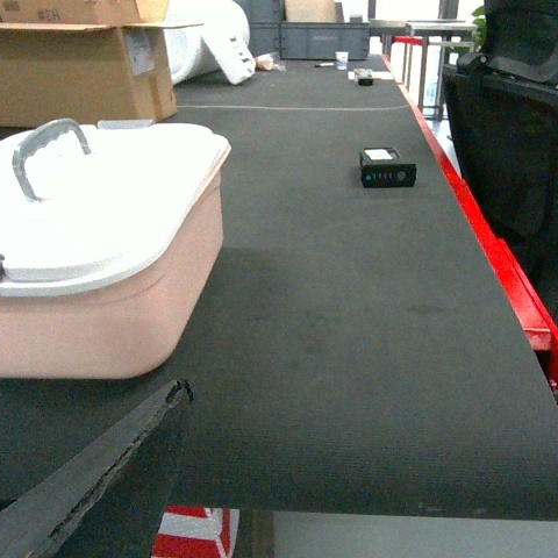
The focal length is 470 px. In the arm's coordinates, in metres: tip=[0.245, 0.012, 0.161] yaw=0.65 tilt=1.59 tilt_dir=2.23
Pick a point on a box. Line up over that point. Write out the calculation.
Box: at (83, 330)
Going straight down, the gripper lands: below the image
Error right in the image ≈ -0.207 m
Error up in the image ≈ 0.219 m
Image right, in the arm's axes = (cos(yaw), sin(yaw)) = (cos(0.65), sin(0.65)) = (0.796, 0.605)
Image up, in the arm's axes = (-sin(yaw), cos(yaw)) = (-0.605, 0.796)
Move = error right × image right + error up × image up = -0.207 × (0.796, 0.605) + 0.219 × (-0.605, 0.796) = (-0.297, 0.049) m
New position = tip + move = (0.245, 0.012) + (-0.297, 0.049) = (-0.052, 0.061) m
Distance to move = √((-0.297)² + 0.049²) = 0.301 m
Lined up before the move (within 0.02 m)? 0.301 ≥ 0.02, so no
